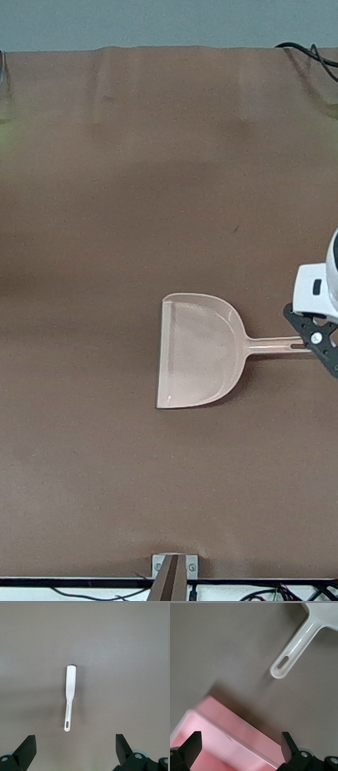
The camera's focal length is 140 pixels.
<question>hey which is further back, the point at (318, 622) or the bin at (228, 743)</question>
<answer>the bin at (228, 743)</answer>
<question>Quick one: depth of the point at (231, 614)?</question>
<answer>about 12.5 inches</answer>
<question>Tell me the distance between the camera and the point at (288, 731).</question>
<answer>about 16.7 inches</answer>
